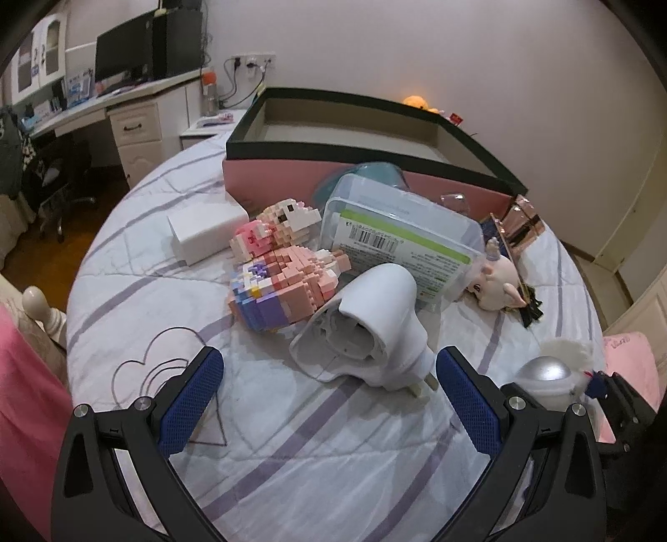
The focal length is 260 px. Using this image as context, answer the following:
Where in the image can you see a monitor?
[125, 58]

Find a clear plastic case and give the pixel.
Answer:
(400, 238)

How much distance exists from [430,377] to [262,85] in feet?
4.634

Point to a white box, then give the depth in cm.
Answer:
[204,234], 14.5 cm

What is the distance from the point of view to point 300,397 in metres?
0.108

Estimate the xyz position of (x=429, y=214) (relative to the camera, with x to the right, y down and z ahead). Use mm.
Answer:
(52, -31, 123)

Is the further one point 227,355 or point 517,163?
point 517,163

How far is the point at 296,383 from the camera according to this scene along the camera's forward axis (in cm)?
11.3

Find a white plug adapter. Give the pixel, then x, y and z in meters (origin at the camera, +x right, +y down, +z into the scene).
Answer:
[252, 62], at (-0.389, -1.099, 0.956)

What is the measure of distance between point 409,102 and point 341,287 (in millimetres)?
1263

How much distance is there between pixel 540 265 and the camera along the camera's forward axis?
208 millimetres

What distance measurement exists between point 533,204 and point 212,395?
2.213 m

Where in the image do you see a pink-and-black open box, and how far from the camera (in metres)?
(367, 138), 0.325 metres

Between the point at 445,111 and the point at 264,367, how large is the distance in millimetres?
1546

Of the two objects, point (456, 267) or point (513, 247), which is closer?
point (456, 267)

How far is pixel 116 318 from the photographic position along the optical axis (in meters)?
0.113

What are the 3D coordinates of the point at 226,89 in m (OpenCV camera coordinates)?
(-0.558, -1.019, 1.070)

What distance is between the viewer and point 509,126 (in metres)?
1.079

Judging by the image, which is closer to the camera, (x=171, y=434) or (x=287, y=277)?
(x=171, y=434)

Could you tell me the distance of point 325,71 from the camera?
3.346ft

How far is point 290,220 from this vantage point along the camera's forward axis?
0.463 feet

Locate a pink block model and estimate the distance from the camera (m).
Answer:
(279, 275), 0.116 m

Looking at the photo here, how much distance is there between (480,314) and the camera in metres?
0.157
